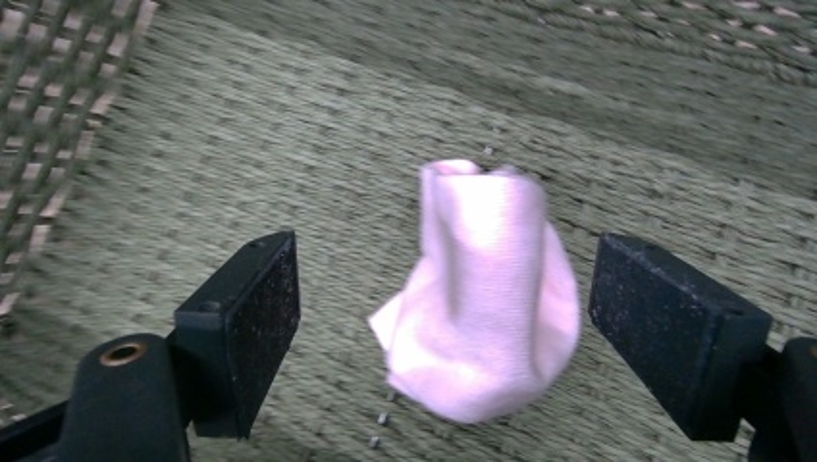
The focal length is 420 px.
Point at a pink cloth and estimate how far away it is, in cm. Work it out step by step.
Position in the image: (488, 293)
Opposite edges: (442, 417), (527, 177)
Apparent size = √((527 - 442)² + (417 - 177)²) = 255 px
Actual size ≈ 7.9 cm
Distance = focal length × actual size / apparent size = 420 × 7.9 / 255 = 13.0 cm
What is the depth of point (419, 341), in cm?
14.3
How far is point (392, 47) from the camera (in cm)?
19.3
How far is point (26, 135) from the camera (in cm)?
18.1
